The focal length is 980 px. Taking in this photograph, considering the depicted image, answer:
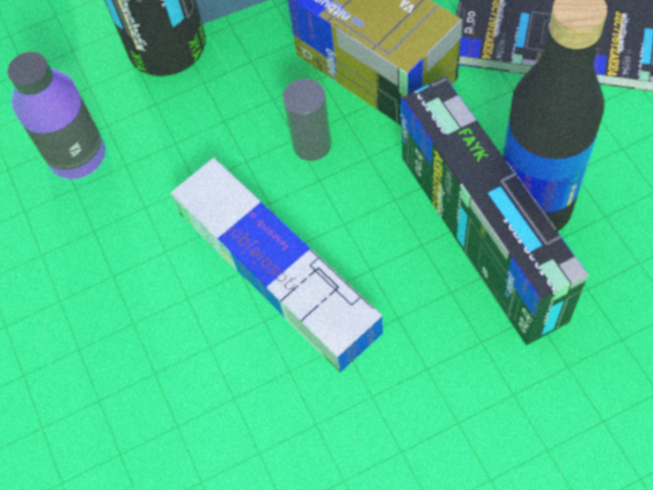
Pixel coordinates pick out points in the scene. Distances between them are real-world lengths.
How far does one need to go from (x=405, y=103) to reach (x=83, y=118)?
253 mm

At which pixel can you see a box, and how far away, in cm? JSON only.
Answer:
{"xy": [279, 264], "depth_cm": 72.3}

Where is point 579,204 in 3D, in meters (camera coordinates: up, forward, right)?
(0.031, 0.767, 0.197)

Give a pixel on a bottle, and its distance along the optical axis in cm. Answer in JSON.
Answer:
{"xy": [54, 117], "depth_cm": 73.9}

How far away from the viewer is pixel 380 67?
2.498 feet

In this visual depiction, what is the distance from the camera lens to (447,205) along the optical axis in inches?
29.06

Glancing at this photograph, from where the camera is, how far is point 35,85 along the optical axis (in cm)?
71.5

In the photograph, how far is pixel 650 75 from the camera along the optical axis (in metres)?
0.799

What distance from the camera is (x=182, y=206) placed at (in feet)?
2.491

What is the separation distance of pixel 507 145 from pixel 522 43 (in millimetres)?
174

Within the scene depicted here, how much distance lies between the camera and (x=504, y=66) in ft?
2.704

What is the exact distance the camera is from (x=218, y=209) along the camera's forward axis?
748mm

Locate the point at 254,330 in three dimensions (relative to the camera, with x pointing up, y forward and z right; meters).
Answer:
(-0.065, 0.741, -0.055)

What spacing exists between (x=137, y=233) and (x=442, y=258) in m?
0.243

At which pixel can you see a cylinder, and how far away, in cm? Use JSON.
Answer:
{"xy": [307, 118], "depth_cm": 74.8}

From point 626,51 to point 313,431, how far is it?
403 millimetres

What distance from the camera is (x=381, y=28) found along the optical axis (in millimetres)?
760
